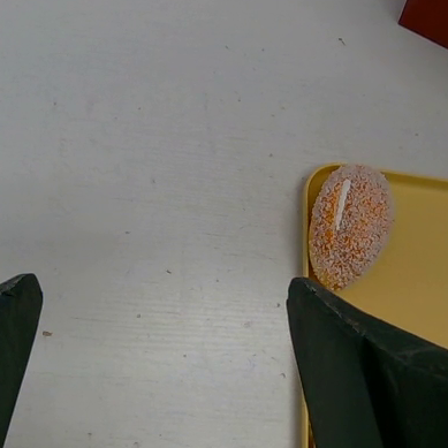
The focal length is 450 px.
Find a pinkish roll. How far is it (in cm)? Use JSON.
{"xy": [348, 221], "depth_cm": 35.0}
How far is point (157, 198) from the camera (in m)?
0.388
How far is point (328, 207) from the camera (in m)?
0.361
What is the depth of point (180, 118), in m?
0.415
